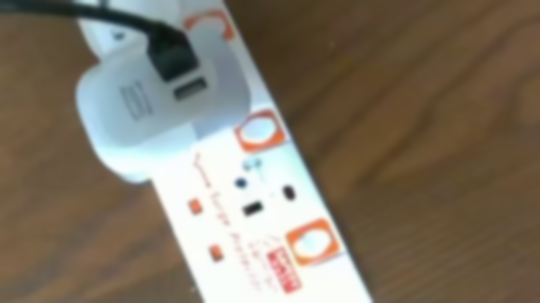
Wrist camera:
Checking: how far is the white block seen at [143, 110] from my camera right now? 243 mm
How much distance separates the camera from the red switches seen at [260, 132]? 282 mm
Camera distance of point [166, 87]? 246 mm
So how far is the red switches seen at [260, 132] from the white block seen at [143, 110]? 60 mm
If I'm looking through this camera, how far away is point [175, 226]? 269 mm
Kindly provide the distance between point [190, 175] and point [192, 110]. 39 mm
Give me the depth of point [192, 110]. 245 mm
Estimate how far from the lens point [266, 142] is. 281 mm
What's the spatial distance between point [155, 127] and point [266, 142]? 59 mm
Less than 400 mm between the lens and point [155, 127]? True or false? true
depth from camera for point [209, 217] 270 mm
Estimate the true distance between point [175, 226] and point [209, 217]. 16 mm
